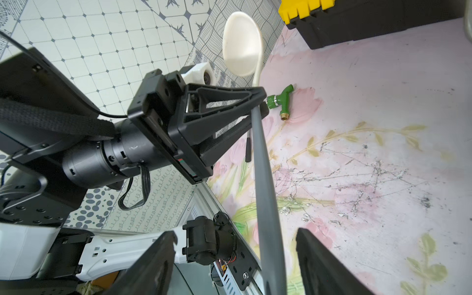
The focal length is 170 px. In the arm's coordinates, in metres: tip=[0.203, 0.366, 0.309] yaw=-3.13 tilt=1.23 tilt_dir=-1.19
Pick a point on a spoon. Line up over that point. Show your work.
Spoon: at (243, 47)
Going straight down, the gripper lands at: (364, 259)
Offset right in the picture ~ 0.002 m
Offset up in the picture ~ 0.218 m
Picture right, in the arm's axes = (cos(yaw), sin(yaw)) = (cos(-3.13), sin(-3.13)) = (-1.000, -0.012)
Picture up, in the arm's axes = (-sin(yaw), cos(yaw)) = (0.012, -1.000)
Move = offset right * picture right + offset up * picture up = 0.002 * (-1.000, -0.012) + 0.218 * (0.012, -1.000) = (0.001, -0.218) m
New position = tip + move = (0.203, 0.366) + (0.001, -0.218) = (0.204, 0.148) m
Distance to move = sqrt(0.001**2 + (-0.218)**2) = 0.218 m
Lined up to begin with (within 0.02 m)? 0.218 >= 0.02, so no
